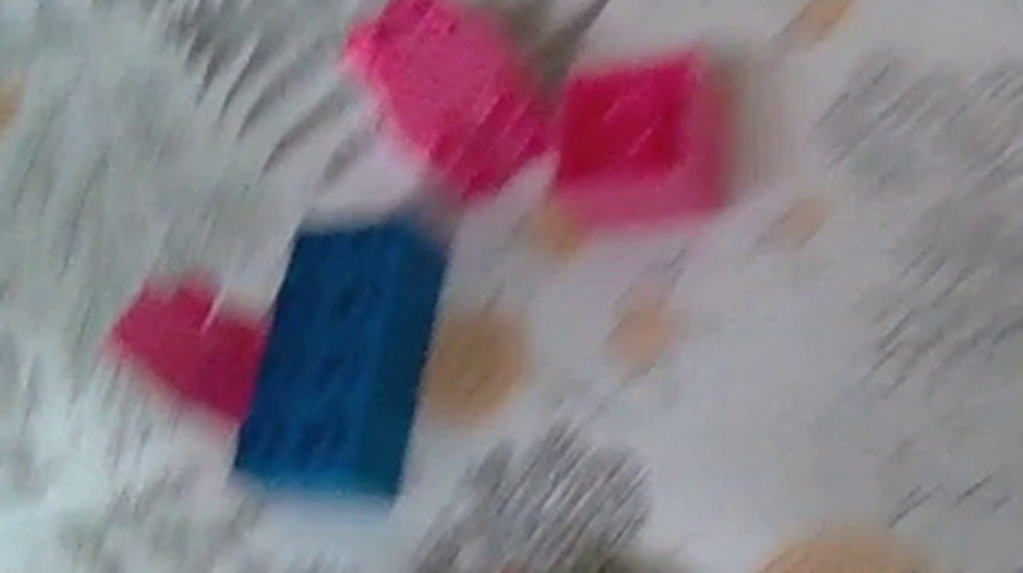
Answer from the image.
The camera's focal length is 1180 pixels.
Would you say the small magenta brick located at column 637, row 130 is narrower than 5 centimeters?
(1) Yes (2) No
1
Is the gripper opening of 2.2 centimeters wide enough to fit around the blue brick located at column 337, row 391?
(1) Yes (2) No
2
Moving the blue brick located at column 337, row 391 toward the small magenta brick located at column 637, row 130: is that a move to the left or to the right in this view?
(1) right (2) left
1
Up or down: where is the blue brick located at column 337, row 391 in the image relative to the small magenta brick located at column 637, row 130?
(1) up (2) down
2
